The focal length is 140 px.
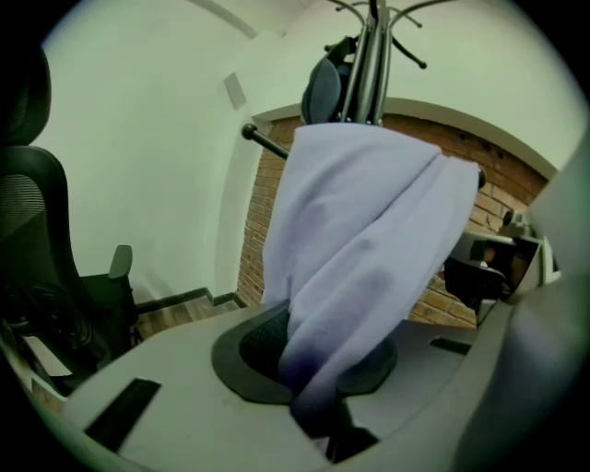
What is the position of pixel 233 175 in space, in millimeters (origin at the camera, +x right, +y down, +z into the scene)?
(-378, -357, 762)

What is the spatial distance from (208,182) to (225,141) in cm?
28.0

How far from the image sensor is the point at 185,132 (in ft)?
1.784

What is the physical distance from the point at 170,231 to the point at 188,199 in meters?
0.229

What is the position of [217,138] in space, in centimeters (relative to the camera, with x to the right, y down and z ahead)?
(-48.6, -58.9, 68.6)

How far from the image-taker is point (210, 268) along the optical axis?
0.882 m

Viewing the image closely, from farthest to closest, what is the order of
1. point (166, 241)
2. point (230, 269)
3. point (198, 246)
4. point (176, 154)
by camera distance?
point (230, 269) > point (198, 246) > point (166, 241) > point (176, 154)

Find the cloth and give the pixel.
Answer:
[359,249]

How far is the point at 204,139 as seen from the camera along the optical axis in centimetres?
63.6

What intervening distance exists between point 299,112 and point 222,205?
66.8cm

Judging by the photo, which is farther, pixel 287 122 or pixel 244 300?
pixel 244 300

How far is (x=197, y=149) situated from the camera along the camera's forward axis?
2.082 feet

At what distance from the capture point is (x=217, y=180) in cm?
77.5

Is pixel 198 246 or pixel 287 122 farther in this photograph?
pixel 198 246

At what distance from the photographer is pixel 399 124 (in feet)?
1.286

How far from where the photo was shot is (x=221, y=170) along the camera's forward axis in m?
0.746

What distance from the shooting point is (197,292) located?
92.7cm

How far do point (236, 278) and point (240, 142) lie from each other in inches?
38.02
